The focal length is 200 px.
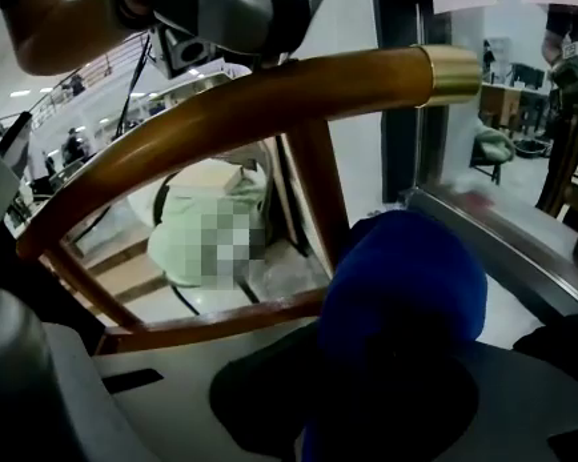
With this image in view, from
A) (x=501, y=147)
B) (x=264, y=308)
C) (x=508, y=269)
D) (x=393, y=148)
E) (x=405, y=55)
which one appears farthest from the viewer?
(x=501, y=147)

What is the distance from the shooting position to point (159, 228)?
2.347 ft

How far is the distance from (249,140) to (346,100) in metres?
0.04

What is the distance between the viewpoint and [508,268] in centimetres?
26.9

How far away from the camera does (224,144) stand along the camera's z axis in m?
0.08

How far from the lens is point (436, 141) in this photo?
50.7cm

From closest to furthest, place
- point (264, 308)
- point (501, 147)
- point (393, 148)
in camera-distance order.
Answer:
point (264, 308), point (393, 148), point (501, 147)

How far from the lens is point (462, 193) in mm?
529

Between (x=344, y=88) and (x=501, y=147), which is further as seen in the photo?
(x=501, y=147)

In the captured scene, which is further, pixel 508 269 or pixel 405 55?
pixel 508 269

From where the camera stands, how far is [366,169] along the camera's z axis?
0.55 m

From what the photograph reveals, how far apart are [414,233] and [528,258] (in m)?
0.50

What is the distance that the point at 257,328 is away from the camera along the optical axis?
0.15 metres

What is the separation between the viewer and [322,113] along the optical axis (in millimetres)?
71

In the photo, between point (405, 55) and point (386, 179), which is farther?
point (386, 179)

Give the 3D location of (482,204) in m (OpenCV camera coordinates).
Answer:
(0.623, -0.083, 0.458)

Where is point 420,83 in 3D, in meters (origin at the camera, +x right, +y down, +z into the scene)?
(0.048, -0.060, 0.057)

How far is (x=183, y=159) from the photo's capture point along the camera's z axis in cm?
8.3

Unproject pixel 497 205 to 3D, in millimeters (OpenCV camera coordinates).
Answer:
(690, -80, 442)

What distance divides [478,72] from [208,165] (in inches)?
33.39

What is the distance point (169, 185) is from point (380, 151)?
0.74 meters

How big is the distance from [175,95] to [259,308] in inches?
74.40
